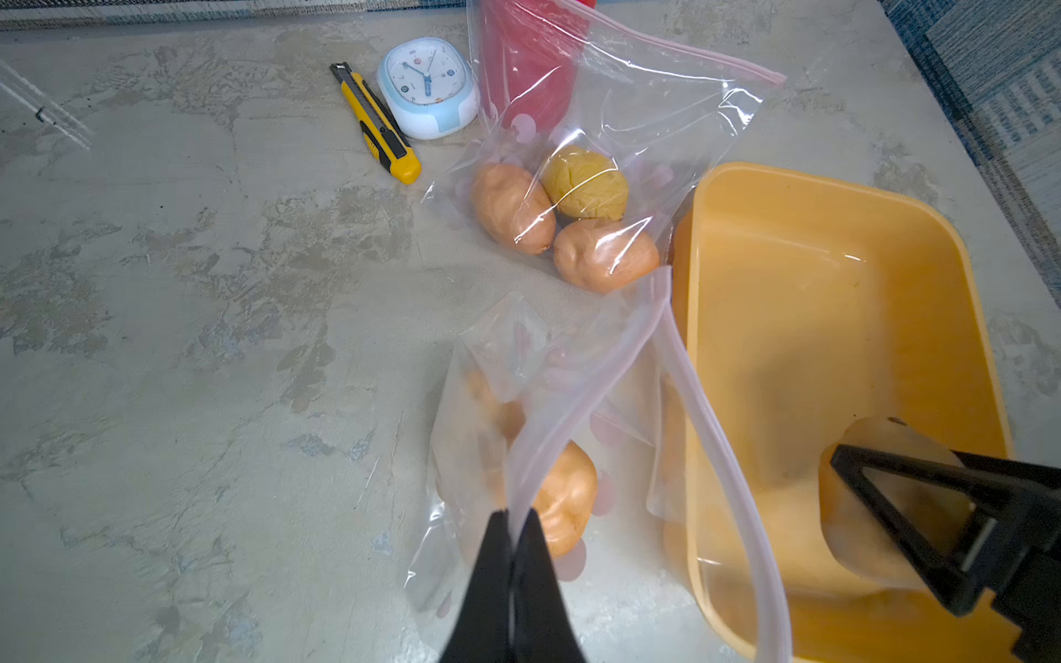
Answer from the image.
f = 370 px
Length of the straight line joining the yellow utility knife @ <388, 146> and the tan-orange potato @ <602, 254>? I need it in cm. Leave out the unit. 24.0
is the rough yellow potato @ <583, 183> thinner than 4.8cm across
(yes/no) No
Roughly how far is the yellow tray @ <826, 305> from the rough yellow potato @ <583, 183> in the actual scene? I need it in cm. Leave out the unit. 28.5
